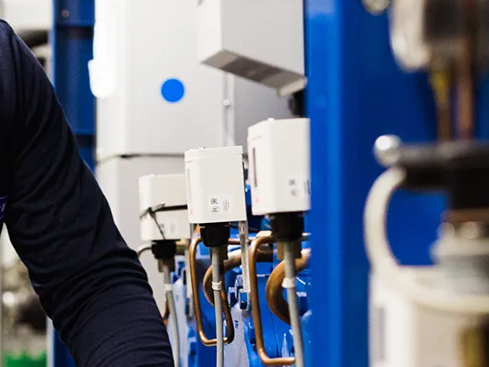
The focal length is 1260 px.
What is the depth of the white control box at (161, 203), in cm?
178.8
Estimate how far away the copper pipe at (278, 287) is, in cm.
130.6
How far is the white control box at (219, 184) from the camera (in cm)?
142.2
